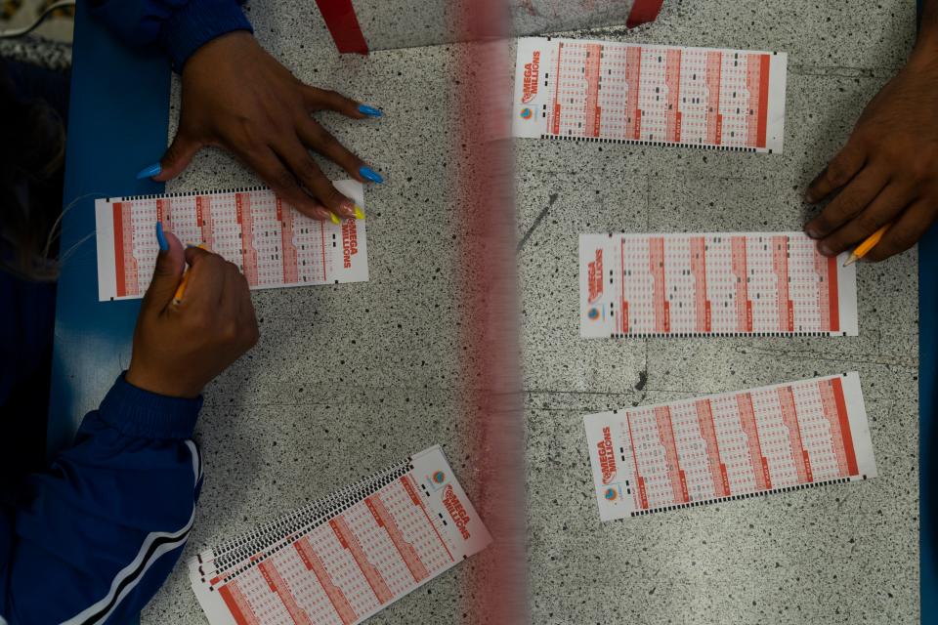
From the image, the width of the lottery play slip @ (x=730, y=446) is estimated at 79 mm.
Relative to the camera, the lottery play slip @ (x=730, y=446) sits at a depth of 636 mm.
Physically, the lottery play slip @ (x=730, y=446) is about 214 mm in length.
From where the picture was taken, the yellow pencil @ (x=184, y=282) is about 588 mm away.
